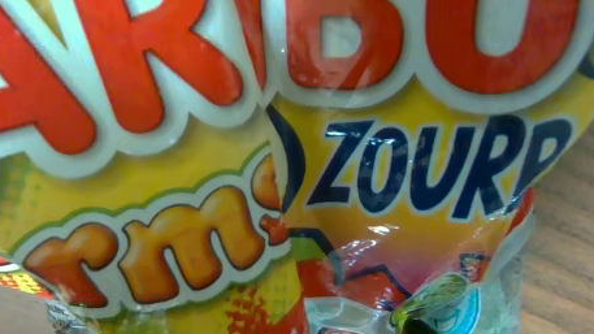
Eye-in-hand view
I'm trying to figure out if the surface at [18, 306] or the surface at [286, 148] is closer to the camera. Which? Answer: surface at [286, 148]
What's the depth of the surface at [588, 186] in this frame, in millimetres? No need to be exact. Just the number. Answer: 101
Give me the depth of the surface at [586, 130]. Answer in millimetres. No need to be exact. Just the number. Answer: 96
